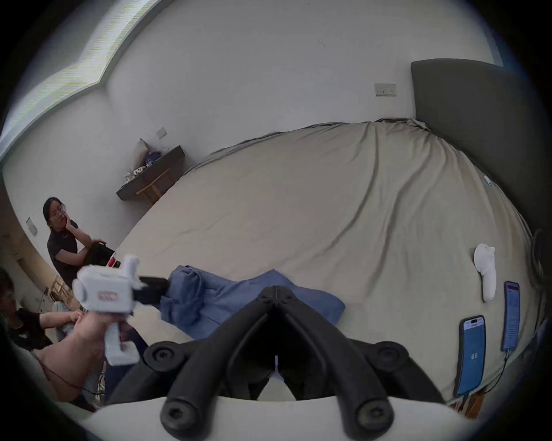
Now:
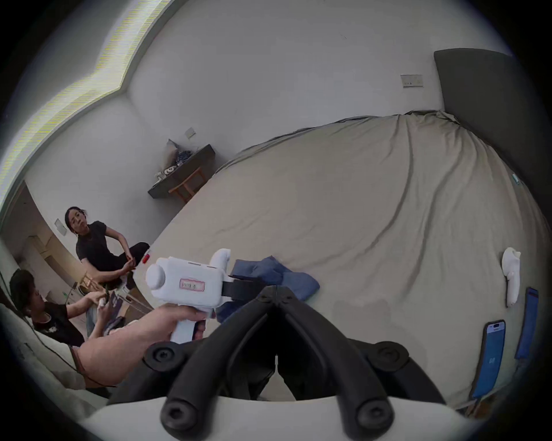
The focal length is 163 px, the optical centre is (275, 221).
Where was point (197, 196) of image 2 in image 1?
[164, 198]
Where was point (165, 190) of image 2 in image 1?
[133, 191]
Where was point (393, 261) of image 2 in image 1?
[353, 260]
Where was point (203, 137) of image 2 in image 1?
[174, 138]
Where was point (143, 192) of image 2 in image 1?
[111, 193]
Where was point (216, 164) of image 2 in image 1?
[185, 166]
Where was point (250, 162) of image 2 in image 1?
[218, 164]
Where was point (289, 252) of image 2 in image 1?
[248, 252]
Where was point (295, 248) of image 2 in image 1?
[254, 249]
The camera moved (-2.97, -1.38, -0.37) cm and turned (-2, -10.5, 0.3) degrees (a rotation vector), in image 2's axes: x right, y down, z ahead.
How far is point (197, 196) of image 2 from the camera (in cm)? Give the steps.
Match in image 1: (164, 198)
Lens distortion: too large to triangulate
Estimated depth ≈ 115.7 cm
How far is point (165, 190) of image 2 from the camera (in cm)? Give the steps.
Match in image 1: (133, 191)
Lens distortion: too large to triangulate
Estimated depth ≈ 154.0 cm
